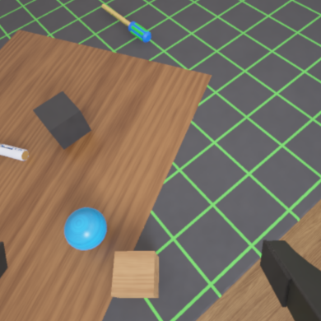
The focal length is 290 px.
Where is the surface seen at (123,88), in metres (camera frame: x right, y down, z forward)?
(-0.053, -0.105, 0.413)

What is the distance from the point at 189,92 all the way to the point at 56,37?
0.262 m

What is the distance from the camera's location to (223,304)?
3.393ft

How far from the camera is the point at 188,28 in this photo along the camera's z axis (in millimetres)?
460

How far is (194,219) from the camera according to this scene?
1.035 ft

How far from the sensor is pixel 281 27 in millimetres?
439

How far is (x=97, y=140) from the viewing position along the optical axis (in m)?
0.376

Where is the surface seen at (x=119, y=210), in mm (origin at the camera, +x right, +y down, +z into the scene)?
(-46, 57, 329)

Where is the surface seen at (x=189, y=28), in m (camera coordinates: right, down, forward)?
(0.048, -0.217, 0.459)

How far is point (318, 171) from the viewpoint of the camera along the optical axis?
32.5cm

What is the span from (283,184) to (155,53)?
270 mm

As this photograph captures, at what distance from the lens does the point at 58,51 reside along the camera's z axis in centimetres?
46.5

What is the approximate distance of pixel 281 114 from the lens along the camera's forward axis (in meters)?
0.365

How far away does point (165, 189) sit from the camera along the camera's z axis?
33.5 cm

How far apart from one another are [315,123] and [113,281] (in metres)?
0.298
